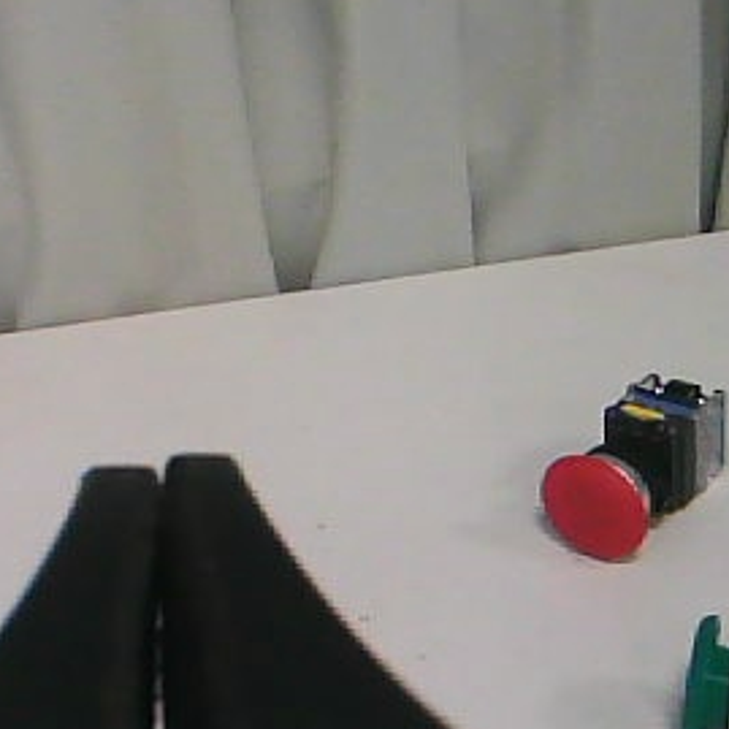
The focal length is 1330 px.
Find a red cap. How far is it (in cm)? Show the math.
Location: (594, 497)
Edges: (546, 506), (649, 506)
Apparent size = 649 - 546 = 103 px
True size ≈ 3.3 cm
Depth = focal length × true size / apparent size = 1330 × 3.3 / 103 = 42.6 cm
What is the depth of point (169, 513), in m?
0.106
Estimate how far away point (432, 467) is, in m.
0.509
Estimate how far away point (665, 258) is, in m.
0.656
